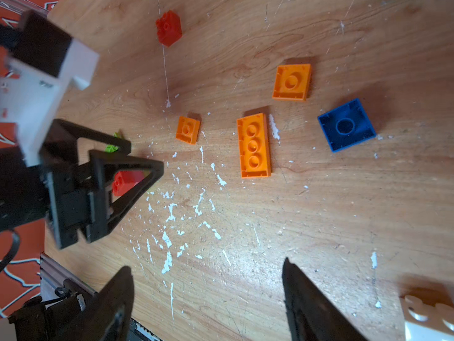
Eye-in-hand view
the small orange brick at (293,77) side-to-side offset:
82 mm to the right.
the small orange brick at (293,77) camera range:
209 mm.
